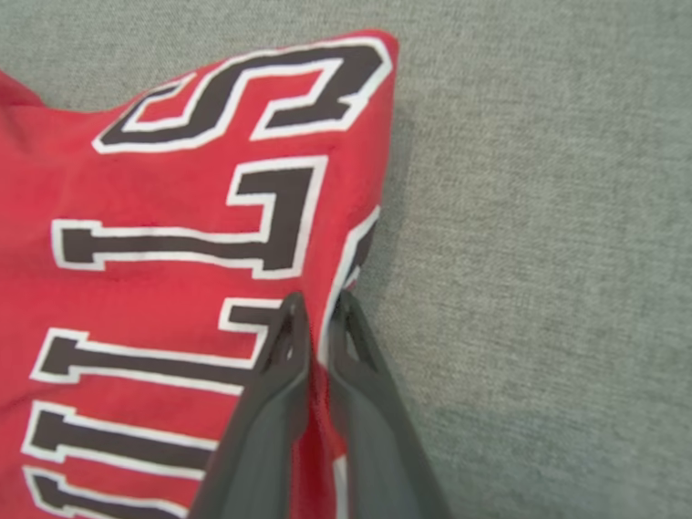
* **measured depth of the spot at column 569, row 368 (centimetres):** 10.5
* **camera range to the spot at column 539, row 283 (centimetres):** 11.1
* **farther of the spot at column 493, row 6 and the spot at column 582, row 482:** spot at column 493, row 6
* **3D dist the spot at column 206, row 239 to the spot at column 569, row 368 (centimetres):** 8.8
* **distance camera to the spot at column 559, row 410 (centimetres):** 10.4
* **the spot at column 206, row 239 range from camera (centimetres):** 10.3
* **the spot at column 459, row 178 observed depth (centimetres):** 12.1
